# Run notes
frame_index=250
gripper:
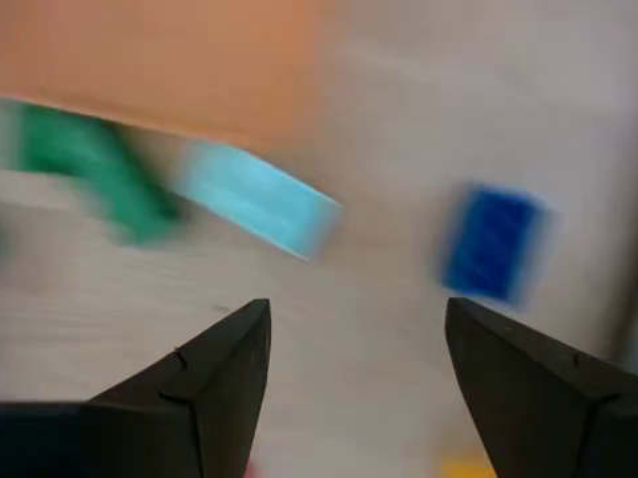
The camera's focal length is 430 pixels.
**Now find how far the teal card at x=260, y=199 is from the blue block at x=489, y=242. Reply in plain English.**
The actual distance between the blue block at x=489, y=242 and the teal card at x=260, y=199 is close to 0.109 metres.

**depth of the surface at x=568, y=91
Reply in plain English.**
The surface at x=568, y=91 is at a depth of 0.199 metres.

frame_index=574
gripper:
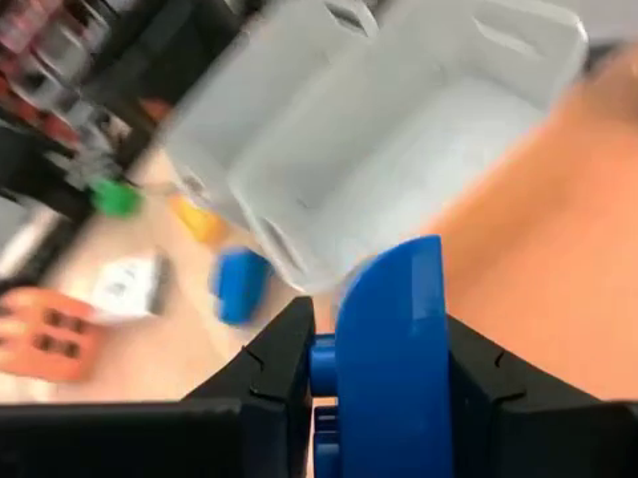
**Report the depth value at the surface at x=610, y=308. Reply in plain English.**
From where the picture was taken, the surface at x=610, y=308 is about 0.215 metres away.

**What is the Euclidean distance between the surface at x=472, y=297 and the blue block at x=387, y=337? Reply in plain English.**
As the crow flies, the surface at x=472, y=297 to the blue block at x=387, y=337 is 0.201 metres.

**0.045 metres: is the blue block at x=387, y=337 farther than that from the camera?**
Yes

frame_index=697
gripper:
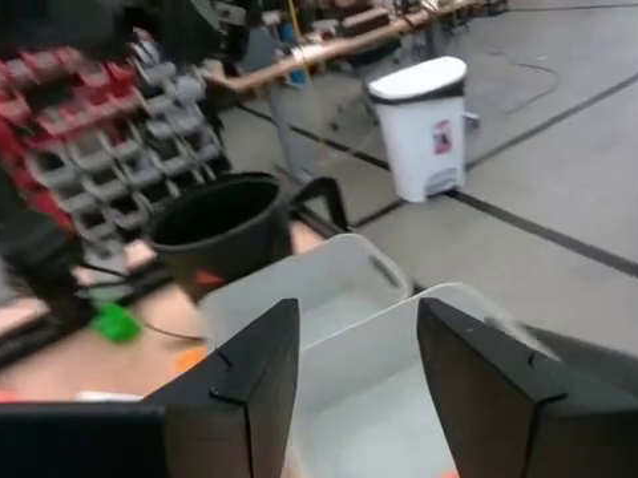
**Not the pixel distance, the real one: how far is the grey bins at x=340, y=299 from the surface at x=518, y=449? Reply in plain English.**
Measured in 3D, the distance from the grey bins at x=340, y=299 to the surface at x=518, y=449 is 0.469 metres.

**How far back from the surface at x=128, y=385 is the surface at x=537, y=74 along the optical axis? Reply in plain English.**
Seen from the camera, the surface at x=537, y=74 lies further off than the surface at x=128, y=385 by about 2.837 metres.

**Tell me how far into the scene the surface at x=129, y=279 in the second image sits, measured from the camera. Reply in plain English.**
Measured from the camera, the surface at x=129, y=279 in the second image is 0.449 metres away.

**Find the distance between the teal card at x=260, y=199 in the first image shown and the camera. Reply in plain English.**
The teal card at x=260, y=199 in the first image shown is at a depth of 0.203 metres.

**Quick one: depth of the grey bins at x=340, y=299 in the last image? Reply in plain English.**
The z-distance from the camera to the grey bins at x=340, y=299 in the last image is 0.529 metres.

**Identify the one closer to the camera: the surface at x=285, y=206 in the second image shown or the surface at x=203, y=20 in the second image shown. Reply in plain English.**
Checking the surface at x=285, y=206 in the second image shown against the surface at x=203, y=20 in the second image shown, the one with less depth is the surface at x=285, y=206 in the second image shown.

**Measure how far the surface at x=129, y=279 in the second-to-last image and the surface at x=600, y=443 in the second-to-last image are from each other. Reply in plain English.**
The surface at x=600, y=443 in the second-to-last image lies at a distance from the surface at x=129, y=279 in the second-to-last image of about 0.469 metres.

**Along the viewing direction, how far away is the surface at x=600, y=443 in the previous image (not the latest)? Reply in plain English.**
The distance between the lens and the surface at x=600, y=443 in the previous image (not the latest) is 0.038 metres.

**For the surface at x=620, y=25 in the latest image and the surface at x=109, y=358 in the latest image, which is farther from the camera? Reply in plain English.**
Of the surface at x=620, y=25 in the latest image and the surface at x=109, y=358 in the latest image, the one farther from the camera is the surface at x=620, y=25 in the latest image.

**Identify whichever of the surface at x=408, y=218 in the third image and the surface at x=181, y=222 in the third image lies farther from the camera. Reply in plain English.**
Out of the surface at x=408, y=218 in the third image and the surface at x=181, y=222 in the third image, the one further from the camera is the surface at x=408, y=218 in the third image.

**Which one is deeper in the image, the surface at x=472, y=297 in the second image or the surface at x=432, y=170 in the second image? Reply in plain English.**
Between the surface at x=432, y=170 in the second image and the surface at x=472, y=297 in the second image, the one lying at greater depth is the surface at x=432, y=170 in the second image.

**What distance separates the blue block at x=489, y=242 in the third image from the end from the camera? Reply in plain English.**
Looking through the camera, the blue block at x=489, y=242 in the third image from the end is about 0.199 metres away.

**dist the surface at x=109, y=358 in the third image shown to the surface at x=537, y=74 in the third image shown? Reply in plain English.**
The surface at x=537, y=74 in the third image shown lies at a distance from the surface at x=109, y=358 in the third image shown of about 3.704 metres.

